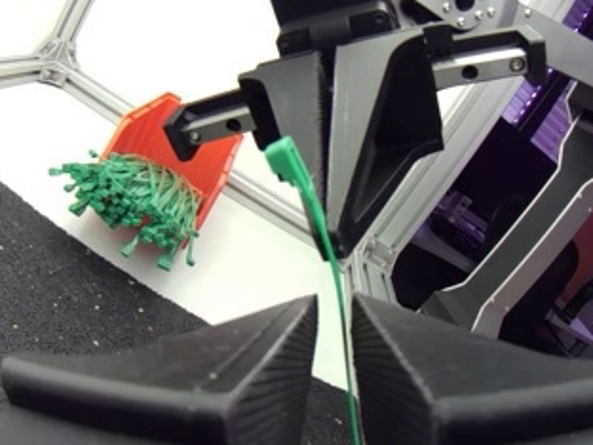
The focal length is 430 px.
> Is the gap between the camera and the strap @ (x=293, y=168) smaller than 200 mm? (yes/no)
yes
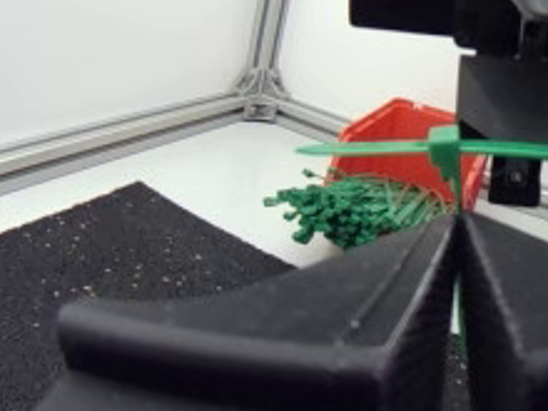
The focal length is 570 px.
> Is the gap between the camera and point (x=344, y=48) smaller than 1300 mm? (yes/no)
yes
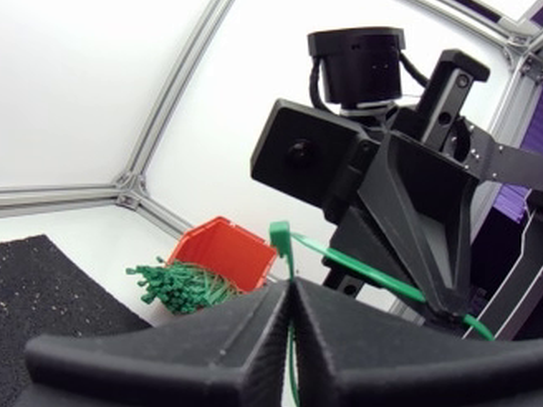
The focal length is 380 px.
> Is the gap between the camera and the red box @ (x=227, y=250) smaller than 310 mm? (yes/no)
no
